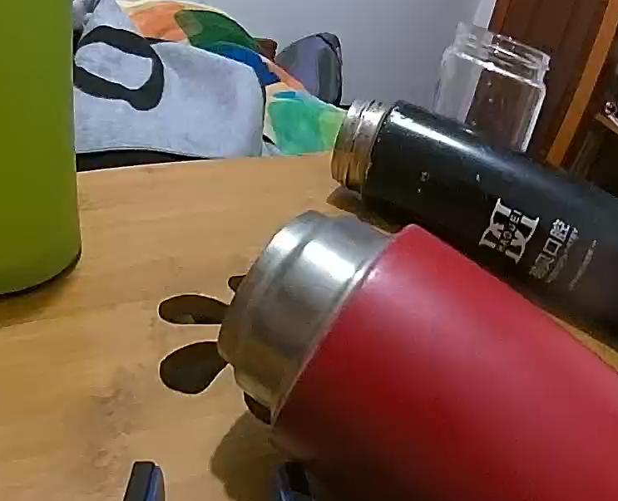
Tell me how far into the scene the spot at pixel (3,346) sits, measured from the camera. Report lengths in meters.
0.148 m

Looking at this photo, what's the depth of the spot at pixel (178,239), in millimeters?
222 mm

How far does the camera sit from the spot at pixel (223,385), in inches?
6.1 in

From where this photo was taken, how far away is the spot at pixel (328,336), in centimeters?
9.1 cm

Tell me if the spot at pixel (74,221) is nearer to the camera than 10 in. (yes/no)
yes

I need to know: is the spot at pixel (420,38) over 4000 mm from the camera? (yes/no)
no

